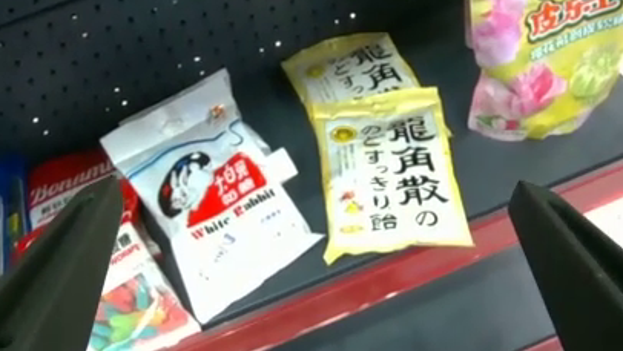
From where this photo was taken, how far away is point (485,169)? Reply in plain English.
Relative to the camera, point (485,169) sits at a depth of 51.3 cm.
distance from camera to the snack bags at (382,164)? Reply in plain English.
The snack bags at (382,164) has a depth from the camera of 49.5 cm.
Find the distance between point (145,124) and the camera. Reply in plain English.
The distance between the lens and point (145,124) is 50.5 cm.
